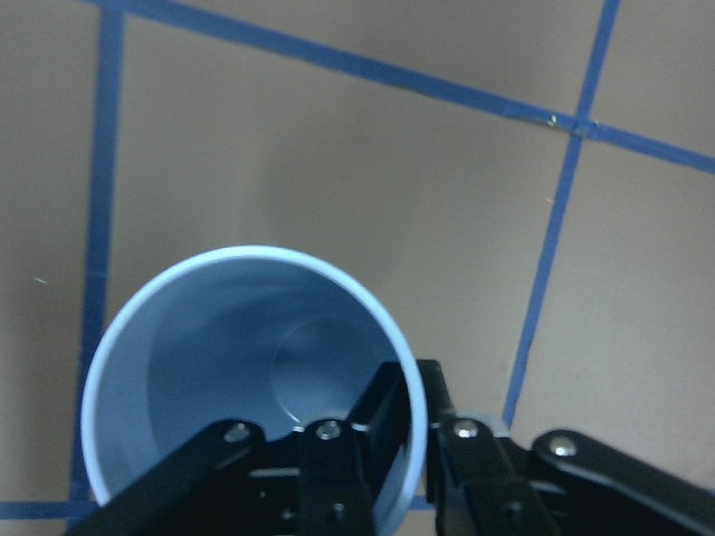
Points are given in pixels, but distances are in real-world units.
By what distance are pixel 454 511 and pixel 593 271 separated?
265mm

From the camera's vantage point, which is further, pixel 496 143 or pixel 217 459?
pixel 496 143

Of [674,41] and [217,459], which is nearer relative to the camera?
[217,459]

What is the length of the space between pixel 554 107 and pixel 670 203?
10.9cm

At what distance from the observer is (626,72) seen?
302 mm

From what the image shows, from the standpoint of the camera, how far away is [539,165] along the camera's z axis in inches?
11.75

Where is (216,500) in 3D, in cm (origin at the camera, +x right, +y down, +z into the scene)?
(-2.7, 4.2, 9.3)

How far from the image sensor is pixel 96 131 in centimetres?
22.7

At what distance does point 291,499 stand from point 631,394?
12.84 inches

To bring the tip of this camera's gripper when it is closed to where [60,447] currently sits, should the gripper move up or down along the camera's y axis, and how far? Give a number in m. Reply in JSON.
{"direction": "down", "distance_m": 0.049}

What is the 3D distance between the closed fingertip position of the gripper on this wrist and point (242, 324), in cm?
8.2

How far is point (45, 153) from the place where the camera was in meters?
0.223

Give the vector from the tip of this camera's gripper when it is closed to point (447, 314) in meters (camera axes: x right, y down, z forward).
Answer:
(0.035, -0.011, 0.142)

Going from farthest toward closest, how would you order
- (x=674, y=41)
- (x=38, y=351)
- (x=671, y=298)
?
(x=671, y=298) > (x=674, y=41) > (x=38, y=351)

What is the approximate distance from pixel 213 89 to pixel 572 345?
0.848 feet

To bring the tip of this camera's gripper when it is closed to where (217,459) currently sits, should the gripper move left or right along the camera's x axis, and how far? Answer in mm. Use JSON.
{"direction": "left", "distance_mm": 41}

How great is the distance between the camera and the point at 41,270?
0.233m

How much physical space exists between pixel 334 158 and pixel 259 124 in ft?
0.130

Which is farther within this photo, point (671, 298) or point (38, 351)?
point (671, 298)

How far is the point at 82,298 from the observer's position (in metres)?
0.241

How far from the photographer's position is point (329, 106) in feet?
0.838

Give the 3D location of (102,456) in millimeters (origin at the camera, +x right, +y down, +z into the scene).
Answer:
(-74, 53, 146)

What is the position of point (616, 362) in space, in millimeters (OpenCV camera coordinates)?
(166, 64, 348)

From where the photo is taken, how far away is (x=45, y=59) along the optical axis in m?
0.216

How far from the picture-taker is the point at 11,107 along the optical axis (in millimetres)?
216

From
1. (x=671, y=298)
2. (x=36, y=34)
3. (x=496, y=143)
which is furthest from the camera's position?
(x=671, y=298)

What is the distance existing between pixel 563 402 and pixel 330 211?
20.3 centimetres
